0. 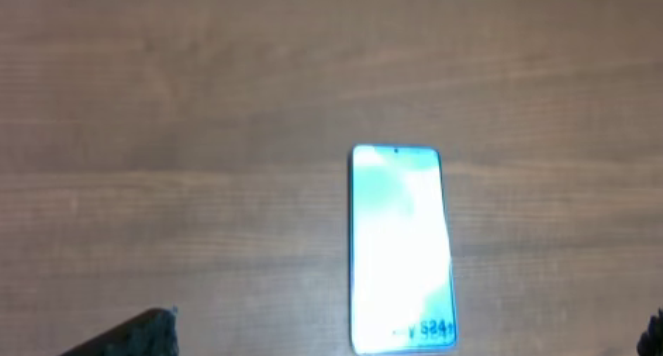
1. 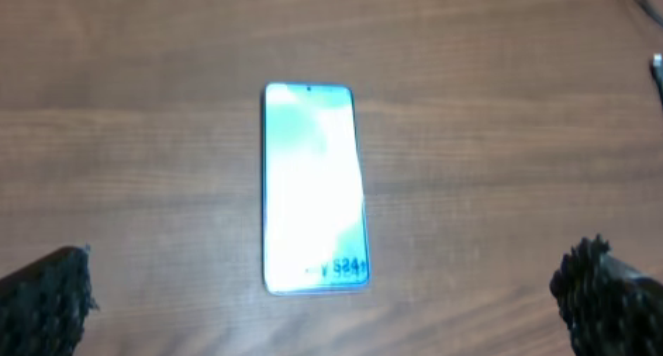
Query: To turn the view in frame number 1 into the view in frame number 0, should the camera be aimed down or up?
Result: up
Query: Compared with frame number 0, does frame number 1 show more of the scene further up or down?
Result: down
